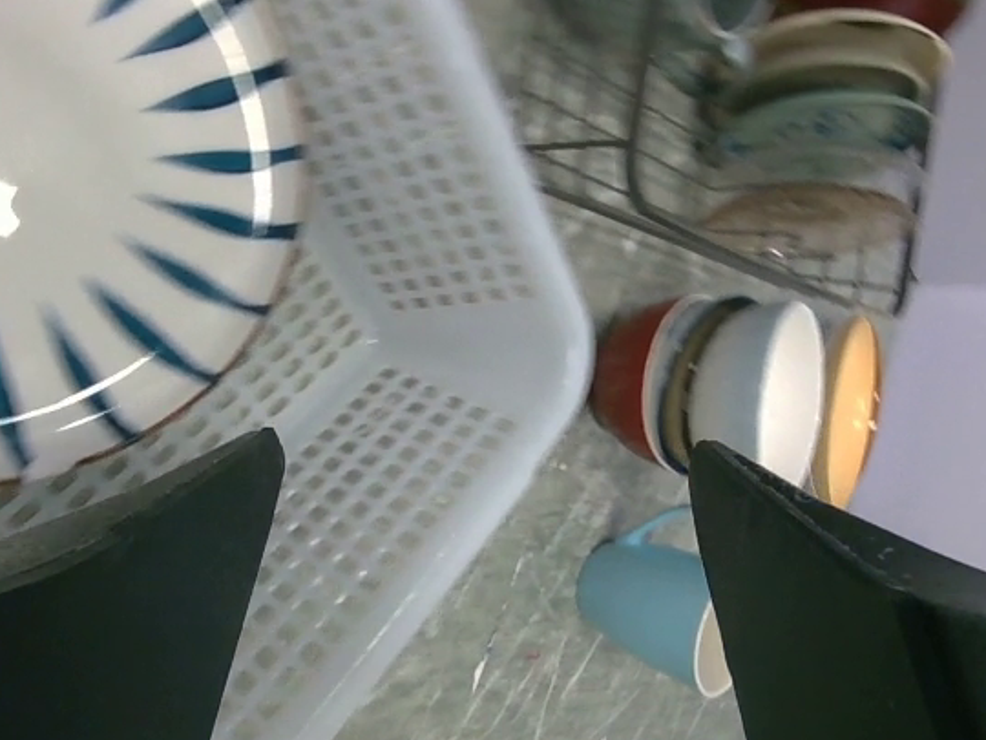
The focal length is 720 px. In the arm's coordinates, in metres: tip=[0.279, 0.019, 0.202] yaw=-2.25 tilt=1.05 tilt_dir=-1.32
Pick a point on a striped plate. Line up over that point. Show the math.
Striped plate: at (117, 150)
Spot straight below the gripper: (208, 382)
Gap right in the picture ≈ -0.021 m
Gap up in the picture ≈ 0.075 m
Picture right, in the arm's axes = (cos(yaw), sin(yaw)) = (cos(-2.25), sin(-2.25)) = (-0.628, -0.778)
Picture up, in the arm's axes = (-sin(yaw), cos(yaw)) = (0.778, -0.628)
Move = gap right × picture right + gap up × picture up = -0.021 × (-0.628, -0.778) + 0.075 × (0.778, -0.628) = (0.072, -0.031) m
Target = tip + move = (0.279, 0.019) + (0.072, -0.031) = (0.351, -0.012) m
Length of the move = √(0.072² + (-0.031)²) = 0.078 m
Lined up already (within 0.02 m)? 0.078 ≥ 0.02, so no
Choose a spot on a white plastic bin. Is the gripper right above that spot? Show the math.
White plastic bin: at (417, 366)
Spot straight below the gripper: (208, 382)
Gap right in the picture ≈ 0.108 m
Gap up in the picture ≈ -0.004 m
Picture right, in the arm's axes = (cos(yaw), sin(yaw)) = (cos(-2.25), sin(-2.25)) = (-0.628, -0.778)
Picture up, in the arm's axes = (-sin(yaw), cos(yaw)) = (0.778, -0.628)
Move = gap right × picture right + gap up × picture up = 0.108 × (-0.628, -0.778) + (-0.004) × (0.778, -0.628) = (-0.071, -0.082) m
Target = tip + move = (0.279, 0.019) + (-0.071, -0.082) = (0.208, -0.063) m
Length of the move = √((-0.071)² + (-0.082)²) = 0.108 m
Lined up (within 0.02 m)? 0.108 ≥ 0.02, so no
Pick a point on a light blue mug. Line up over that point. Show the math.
Light blue mug: at (641, 589)
Spot straight below the gripper: (208, 382)
Gap right in the picture ≈ 0.281 m
Gap up in the picture ≈ -0.164 m
Picture right, in the arm's axes = (cos(yaw), sin(yaw)) = (cos(-2.25), sin(-2.25)) = (-0.628, -0.778)
Picture up, in the arm's axes = (-sin(yaw), cos(yaw)) = (0.778, -0.628)
Move = gap right × picture right + gap up × picture up = 0.281 × (-0.628, -0.778) + (-0.164) × (0.778, -0.628) = (-0.304, -0.116) m
Target = tip + move = (0.279, 0.019) + (-0.304, -0.116) = (-0.025, -0.097) m
Length of the move = √((-0.304)² + (-0.116)²) = 0.325 m
Lined up already (within 0.02 m)? 0.325 ≥ 0.02, so no
